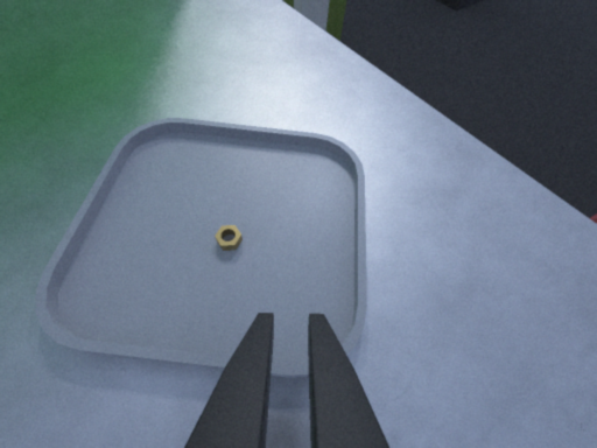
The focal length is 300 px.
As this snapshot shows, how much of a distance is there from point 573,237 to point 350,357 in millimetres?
207

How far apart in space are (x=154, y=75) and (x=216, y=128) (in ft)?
0.394

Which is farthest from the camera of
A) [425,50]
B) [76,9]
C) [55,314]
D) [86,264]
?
[425,50]

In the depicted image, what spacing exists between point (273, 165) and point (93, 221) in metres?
0.142

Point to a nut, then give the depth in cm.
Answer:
(226, 232), 22.0 cm

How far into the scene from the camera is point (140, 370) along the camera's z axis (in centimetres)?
17.7

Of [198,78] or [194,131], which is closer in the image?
[194,131]

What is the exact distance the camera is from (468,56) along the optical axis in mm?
2001

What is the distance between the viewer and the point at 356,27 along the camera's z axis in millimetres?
2121

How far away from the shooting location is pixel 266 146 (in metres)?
0.272

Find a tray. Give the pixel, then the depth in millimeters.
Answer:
(175, 260), 211 millimeters

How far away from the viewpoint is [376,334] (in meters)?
0.195

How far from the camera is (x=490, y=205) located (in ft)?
0.833

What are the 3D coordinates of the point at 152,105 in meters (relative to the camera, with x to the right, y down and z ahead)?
(-0.142, -0.115, 0.296)

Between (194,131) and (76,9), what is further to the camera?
(76,9)

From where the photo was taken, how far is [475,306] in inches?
8.19

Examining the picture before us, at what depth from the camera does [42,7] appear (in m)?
0.379

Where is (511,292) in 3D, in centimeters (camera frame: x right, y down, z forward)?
(15.0, 4.8, 21.5)

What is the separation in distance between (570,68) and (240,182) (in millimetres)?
2712
